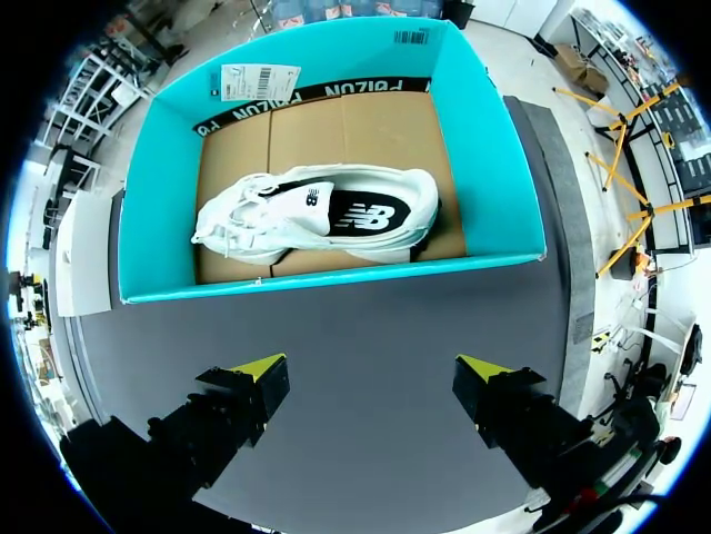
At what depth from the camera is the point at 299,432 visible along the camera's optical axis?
29.1cm

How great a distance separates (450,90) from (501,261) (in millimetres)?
233

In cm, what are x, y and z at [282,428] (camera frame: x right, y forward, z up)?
(-14.2, 29.1, -24.5)

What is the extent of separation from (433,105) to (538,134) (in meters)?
0.210

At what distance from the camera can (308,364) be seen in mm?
291

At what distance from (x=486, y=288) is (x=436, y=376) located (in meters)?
0.136

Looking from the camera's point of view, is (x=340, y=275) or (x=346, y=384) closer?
(x=340, y=275)

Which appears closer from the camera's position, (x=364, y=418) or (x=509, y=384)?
(x=509, y=384)

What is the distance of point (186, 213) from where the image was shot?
0.263 meters

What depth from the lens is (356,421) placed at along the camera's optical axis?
0.289 meters

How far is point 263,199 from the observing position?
20.1 cm

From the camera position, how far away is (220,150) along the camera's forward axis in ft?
0.935

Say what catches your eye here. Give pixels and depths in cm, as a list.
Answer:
- white shoe [323, 217]: 19.1 cm

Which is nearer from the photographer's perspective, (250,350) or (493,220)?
(493,220)

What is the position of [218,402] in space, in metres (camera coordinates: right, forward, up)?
(-0.051, 0.057, -0.043)

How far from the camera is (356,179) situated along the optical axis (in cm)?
21.9

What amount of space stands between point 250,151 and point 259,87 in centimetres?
10.4

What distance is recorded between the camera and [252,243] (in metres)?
0.213
